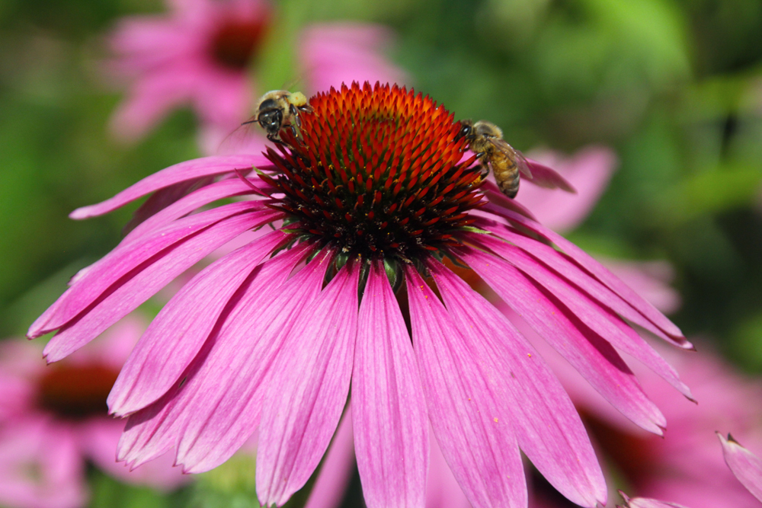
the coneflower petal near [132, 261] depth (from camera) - 13.7 cm
